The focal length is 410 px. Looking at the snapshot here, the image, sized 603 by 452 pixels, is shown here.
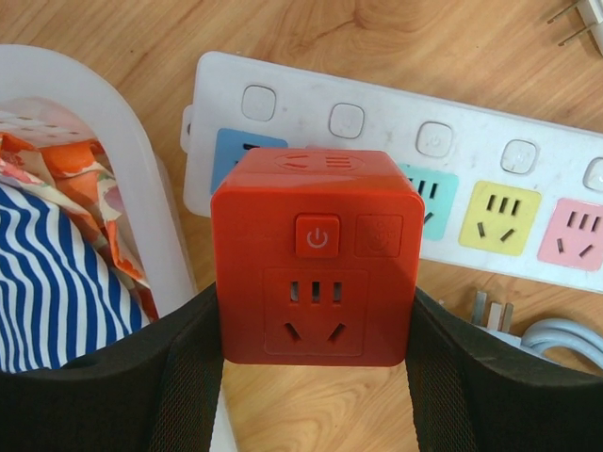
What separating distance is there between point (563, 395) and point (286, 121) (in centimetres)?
16.6

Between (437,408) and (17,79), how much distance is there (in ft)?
0.47

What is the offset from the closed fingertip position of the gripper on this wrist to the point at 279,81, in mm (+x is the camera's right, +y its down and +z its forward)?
(-16, -86, 37)

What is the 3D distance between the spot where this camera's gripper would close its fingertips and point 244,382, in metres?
0.15

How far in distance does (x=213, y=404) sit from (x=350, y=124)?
13.3 centimetres

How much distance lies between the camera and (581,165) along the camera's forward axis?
0.19 metres

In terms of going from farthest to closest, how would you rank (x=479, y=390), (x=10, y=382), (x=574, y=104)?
(x=574, y=104) → (x=479, y=390) → (x=10, y=382)

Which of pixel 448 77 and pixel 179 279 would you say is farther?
pixel 448 77

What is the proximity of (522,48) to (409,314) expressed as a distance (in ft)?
0.55

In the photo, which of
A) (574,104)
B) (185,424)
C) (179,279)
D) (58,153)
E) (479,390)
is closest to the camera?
(479,390)

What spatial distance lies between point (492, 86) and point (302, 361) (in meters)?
0.17

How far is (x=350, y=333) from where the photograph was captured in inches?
4.67

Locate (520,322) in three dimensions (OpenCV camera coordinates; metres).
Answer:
(0.136, 0.060, 0.244)

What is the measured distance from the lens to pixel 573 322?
232 millimetres

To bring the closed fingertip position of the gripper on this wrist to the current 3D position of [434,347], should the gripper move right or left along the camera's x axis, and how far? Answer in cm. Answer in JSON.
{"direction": "right", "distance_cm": 2.5}

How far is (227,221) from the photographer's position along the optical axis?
109 mm

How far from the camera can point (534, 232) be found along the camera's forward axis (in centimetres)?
19.8

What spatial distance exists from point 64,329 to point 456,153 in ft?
0.68

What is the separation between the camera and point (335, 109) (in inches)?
7.40

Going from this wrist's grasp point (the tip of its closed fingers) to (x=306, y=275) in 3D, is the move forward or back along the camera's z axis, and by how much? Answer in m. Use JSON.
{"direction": "back", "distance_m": 0.036}

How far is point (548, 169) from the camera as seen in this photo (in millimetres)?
189

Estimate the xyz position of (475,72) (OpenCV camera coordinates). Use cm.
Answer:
(9.0, -7.9, 20.7)

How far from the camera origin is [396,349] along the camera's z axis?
0.12 metres

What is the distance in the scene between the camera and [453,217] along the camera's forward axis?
198mm

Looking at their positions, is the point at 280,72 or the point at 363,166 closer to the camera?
the point at 363,166

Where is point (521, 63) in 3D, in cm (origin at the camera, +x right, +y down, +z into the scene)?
(11.3, -8.4, 20.4)
